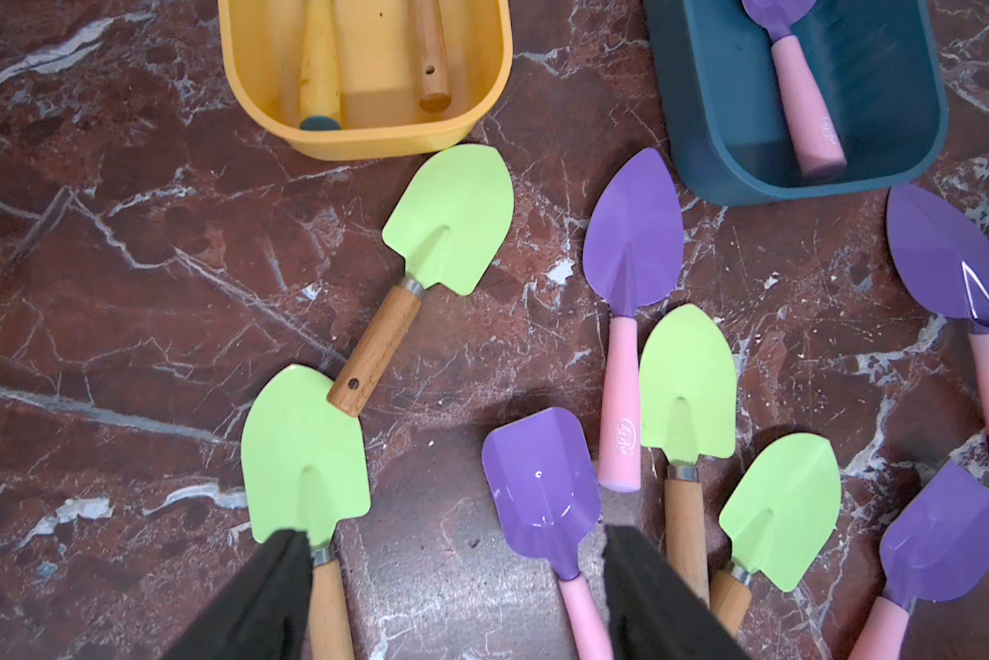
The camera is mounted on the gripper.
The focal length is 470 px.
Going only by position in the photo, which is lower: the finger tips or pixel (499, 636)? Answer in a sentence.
In the photo, pixel (499, 636) appears lower than the finger tips.

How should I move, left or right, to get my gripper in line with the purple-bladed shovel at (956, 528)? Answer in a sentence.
The purple-bladed shovel at (956, 528) is positioned to the gripper's right.

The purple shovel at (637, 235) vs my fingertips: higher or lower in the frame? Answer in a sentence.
In the frame, the purple shovel at (637, 235) appears higher than the fingertips.

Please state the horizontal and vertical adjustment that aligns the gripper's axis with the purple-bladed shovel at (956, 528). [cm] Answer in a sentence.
The alignment correction needed for the purple-bladed shovel at (956, 528) in the end effector's frame is 35.6 centimetres to the right and 20.6 centimetres down.

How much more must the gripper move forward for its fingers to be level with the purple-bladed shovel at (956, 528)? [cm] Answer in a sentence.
The forward distance from the fingertips along the approach axis to the purple-bladed shovel at (956, 528) is 16.2 centimetres.

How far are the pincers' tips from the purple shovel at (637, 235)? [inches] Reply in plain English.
Straight-line range from the fingertips to the purple shovel at (637, 235): 11.2 inches.

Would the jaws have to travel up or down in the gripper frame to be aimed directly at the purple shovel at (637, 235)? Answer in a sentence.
For pointing at the purple shovel at (637, 235), the required vertical shift in the gripper frame is down.

